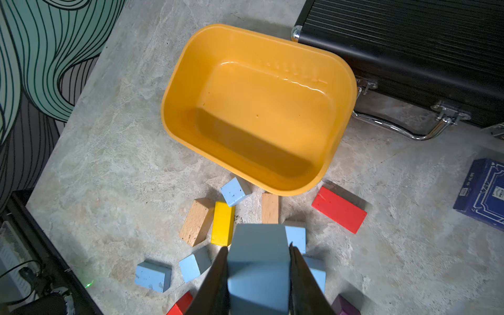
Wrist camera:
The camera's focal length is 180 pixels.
Any matte light sky-blue cube block in view? True or false?
Answer: True.
Tell me how far into the scene the empty glossy yellow plastic tub @ <166, 114> sits, measured from the camera.
Answer: 25.8cm.
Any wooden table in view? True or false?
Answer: False.
